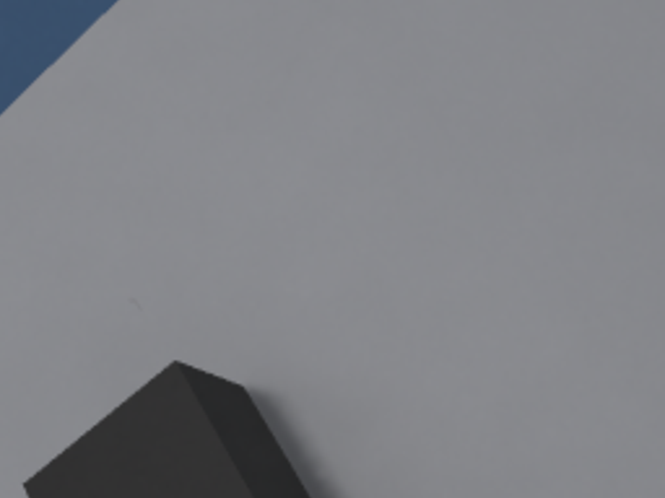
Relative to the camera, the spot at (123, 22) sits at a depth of 0.237 metres.
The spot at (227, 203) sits 0.214 metres from the camera.
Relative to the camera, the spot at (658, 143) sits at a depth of 0.183 metres.
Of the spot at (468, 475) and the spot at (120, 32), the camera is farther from the spot at (120, 32).
